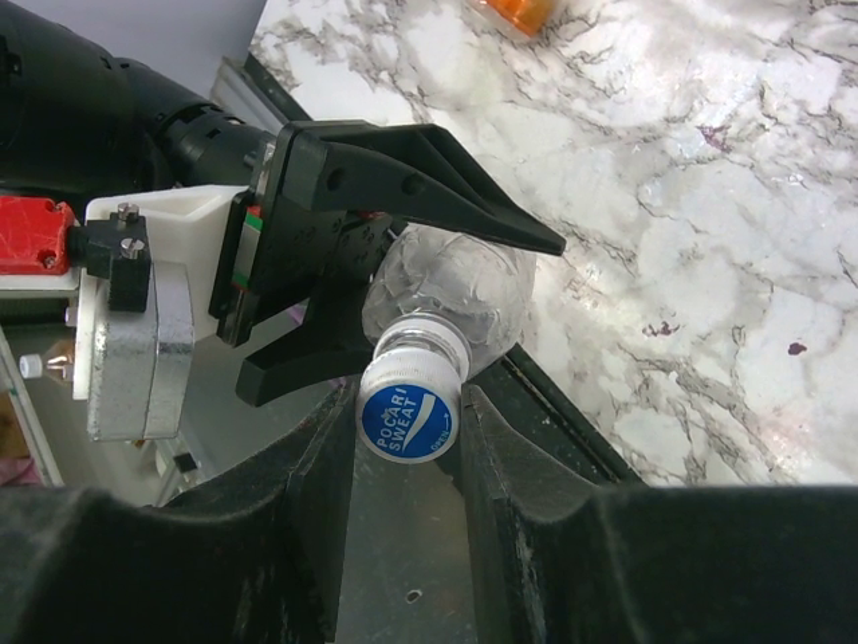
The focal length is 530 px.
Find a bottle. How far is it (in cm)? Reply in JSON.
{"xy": [418, 291], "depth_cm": 19.5}
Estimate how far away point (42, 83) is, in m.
0.160
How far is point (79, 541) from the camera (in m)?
0.035
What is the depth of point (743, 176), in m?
0.339
